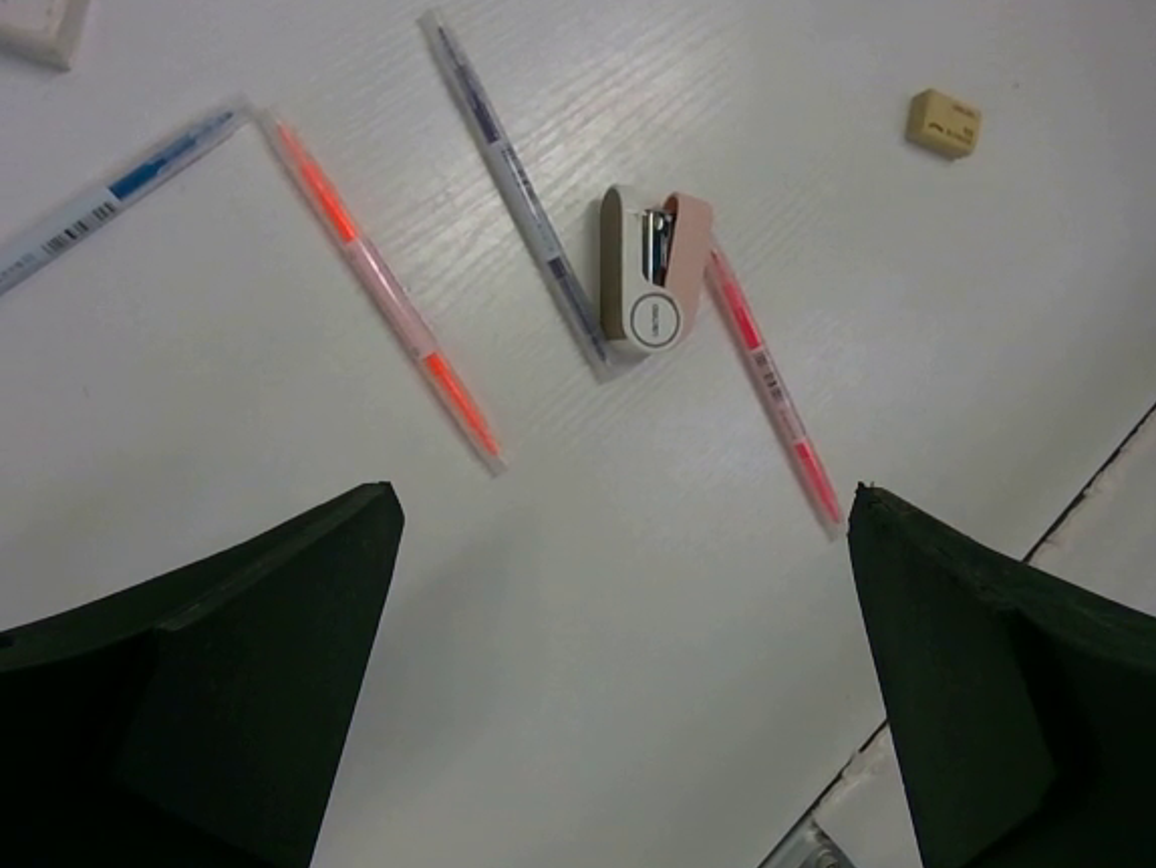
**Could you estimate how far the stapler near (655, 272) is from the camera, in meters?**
about 0.309 meters

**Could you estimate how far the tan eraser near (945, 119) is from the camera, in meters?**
about 0.369 meters

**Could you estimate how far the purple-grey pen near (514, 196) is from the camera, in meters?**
about 0.305 meters

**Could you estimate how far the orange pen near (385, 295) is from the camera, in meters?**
about 0.286 meters

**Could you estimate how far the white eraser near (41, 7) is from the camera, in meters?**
about 0.235 meters

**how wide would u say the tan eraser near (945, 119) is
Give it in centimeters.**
about 3.6 centimeters

